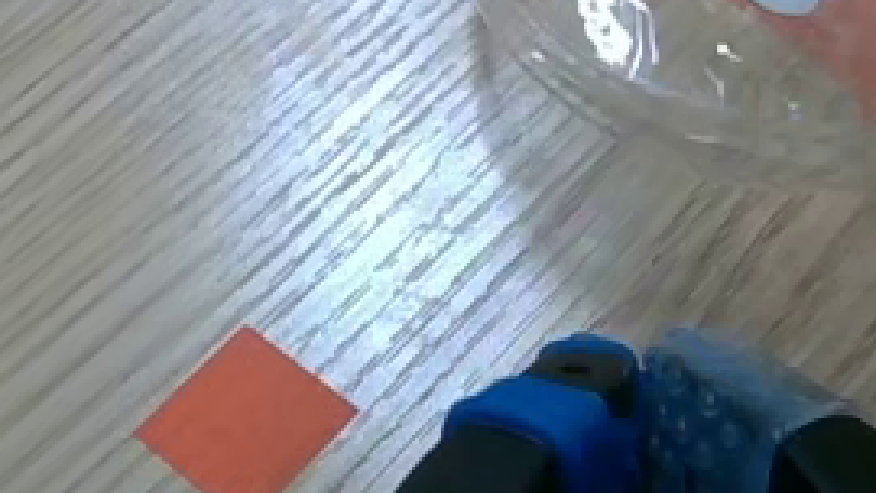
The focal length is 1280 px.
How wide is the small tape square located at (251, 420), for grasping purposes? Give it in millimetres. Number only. 19
